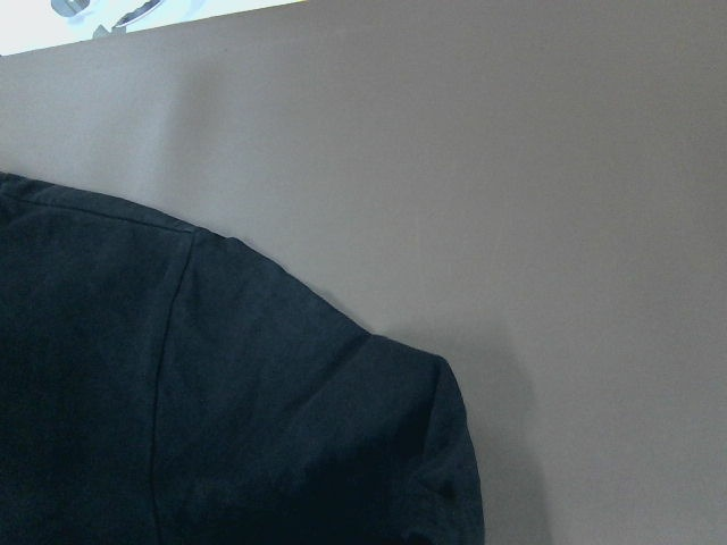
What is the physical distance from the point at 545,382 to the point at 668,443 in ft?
0.173

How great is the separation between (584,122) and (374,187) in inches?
4.70

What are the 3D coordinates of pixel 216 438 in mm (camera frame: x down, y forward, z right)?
(77, 241, -68)

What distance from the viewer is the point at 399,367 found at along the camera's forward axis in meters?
0.239

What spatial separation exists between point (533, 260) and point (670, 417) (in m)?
0.089

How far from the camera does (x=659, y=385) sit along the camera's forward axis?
22.5 centimetres

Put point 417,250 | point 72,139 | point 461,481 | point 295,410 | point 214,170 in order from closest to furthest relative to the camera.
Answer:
point 461,481
point 295,410
point 417,250
point 214,170
point 72,139

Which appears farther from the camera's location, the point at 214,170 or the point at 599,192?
the point at 214,170

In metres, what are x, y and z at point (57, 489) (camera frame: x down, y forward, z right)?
(0.101, 0.241, -0.142)

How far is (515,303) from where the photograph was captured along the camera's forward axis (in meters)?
0.248

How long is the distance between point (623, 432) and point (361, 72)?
0.239 metres

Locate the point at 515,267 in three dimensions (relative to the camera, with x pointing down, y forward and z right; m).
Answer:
(-0.002, 0.256, 0.073)

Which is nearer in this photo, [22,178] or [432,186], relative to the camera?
[432,186]

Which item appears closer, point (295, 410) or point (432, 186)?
point (295, 410)

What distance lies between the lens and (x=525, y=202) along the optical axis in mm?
270

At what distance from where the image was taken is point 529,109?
0.958 ft

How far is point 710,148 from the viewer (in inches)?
10.59

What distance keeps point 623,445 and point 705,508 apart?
36mm

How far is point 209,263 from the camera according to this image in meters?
0.274

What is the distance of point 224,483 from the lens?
232 mm

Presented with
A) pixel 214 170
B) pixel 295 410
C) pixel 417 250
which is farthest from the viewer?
pixel 214 170

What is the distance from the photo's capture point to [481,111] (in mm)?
295

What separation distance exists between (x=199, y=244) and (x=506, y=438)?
0.589 feet
